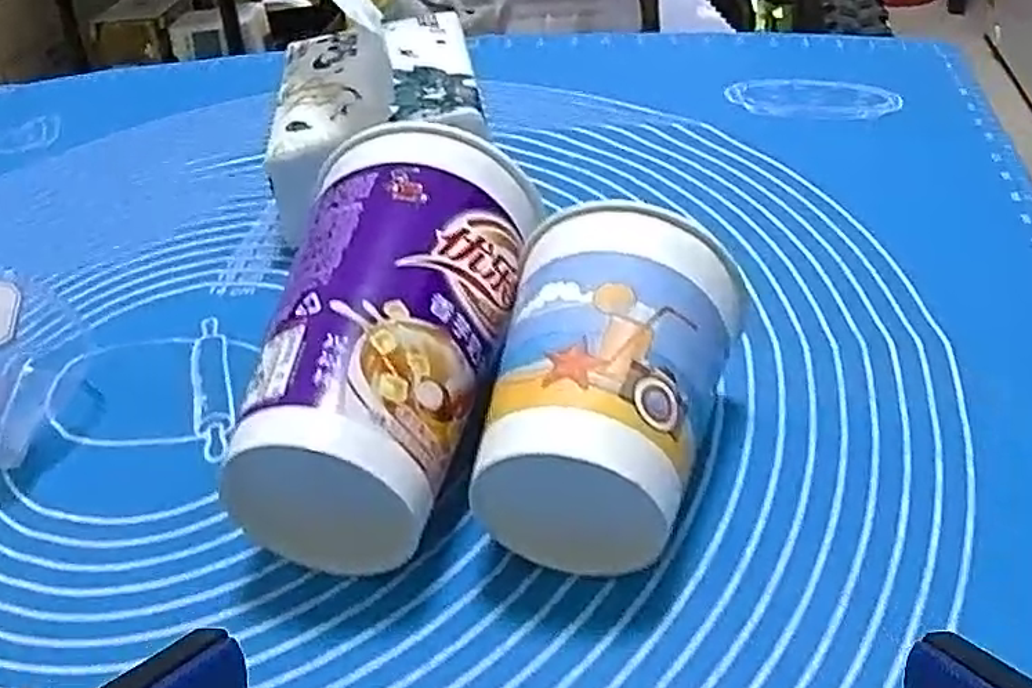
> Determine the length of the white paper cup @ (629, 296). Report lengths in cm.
9.9 cm.
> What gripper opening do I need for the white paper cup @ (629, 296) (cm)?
5.4 cm.
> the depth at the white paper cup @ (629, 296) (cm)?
25.7 cm.
